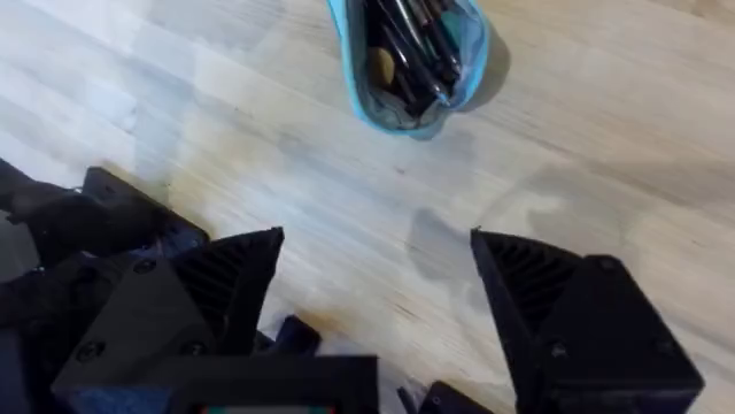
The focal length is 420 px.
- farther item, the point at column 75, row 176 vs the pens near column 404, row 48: The point at column 75, row 176.
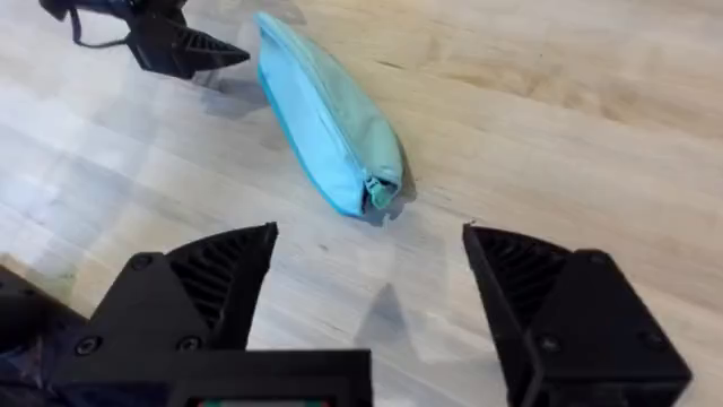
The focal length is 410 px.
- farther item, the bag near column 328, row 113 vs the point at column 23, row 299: The point at column 23, row 299.
